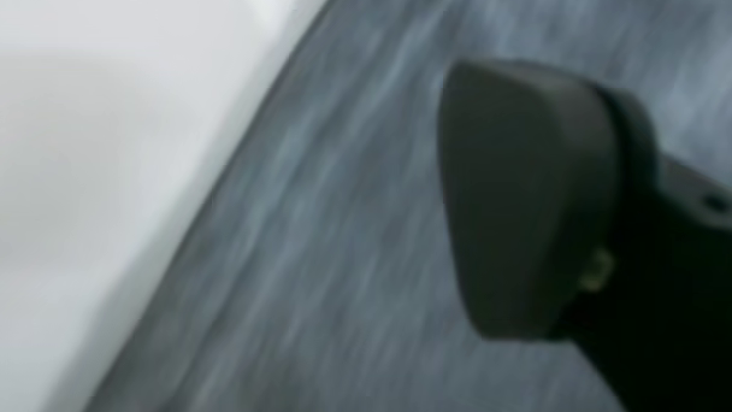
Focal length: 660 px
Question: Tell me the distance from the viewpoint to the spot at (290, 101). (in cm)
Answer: 15 centimeters

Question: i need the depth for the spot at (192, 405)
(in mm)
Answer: 141 millimeters

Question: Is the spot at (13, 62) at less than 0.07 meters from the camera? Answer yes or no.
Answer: No

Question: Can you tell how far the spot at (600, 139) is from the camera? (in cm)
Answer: 8 centimeters

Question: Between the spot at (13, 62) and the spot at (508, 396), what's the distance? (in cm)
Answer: 14 centimeters

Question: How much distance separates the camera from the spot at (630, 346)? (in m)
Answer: 0.08 meters

